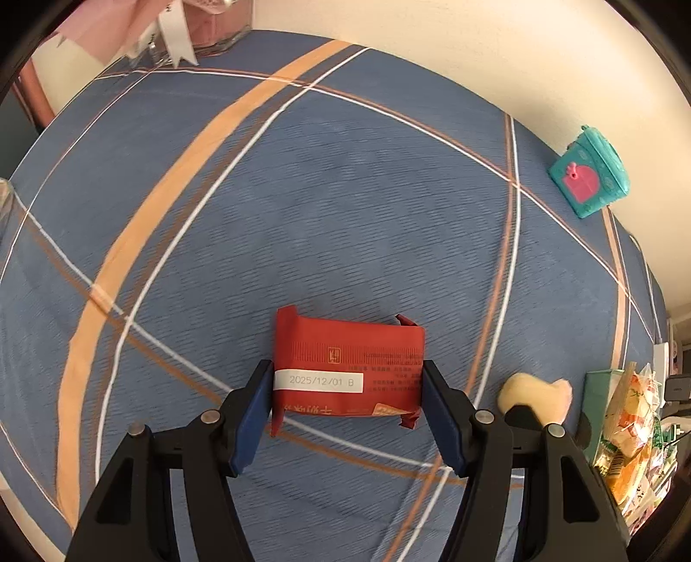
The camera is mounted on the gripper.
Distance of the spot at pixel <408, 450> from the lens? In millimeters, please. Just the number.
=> 123
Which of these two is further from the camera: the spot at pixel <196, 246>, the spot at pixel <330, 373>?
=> spot at pixel <196, 246>
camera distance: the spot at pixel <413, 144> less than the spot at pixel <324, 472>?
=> No.
